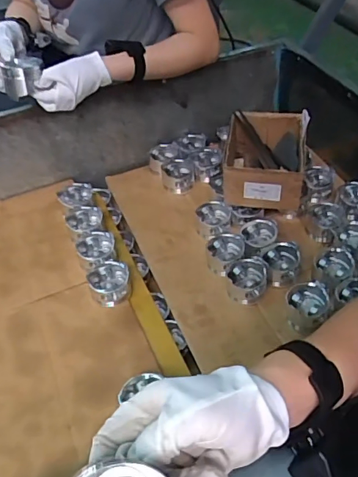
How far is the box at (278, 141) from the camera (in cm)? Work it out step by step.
Endpoints: (267, 112), (267, 209)
Physical size ≈ 19.8 cm
Size in pixels = 209 − 112 = 97 px
Focal length ≈ 460 px
Depth = focal length × physical size / size in pixels = 460 × 19.8 / 97 = 93.9 cm
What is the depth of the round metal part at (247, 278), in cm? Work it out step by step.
Endpoints: (247, 257), (247, 305)
Physical size ≈ 8.5 cm
Size in pixels = 305 − 257 = 48 px
Depth = focal length × physical size / size in pixels = 460 × 8.5 / 48 = 81.5 cm
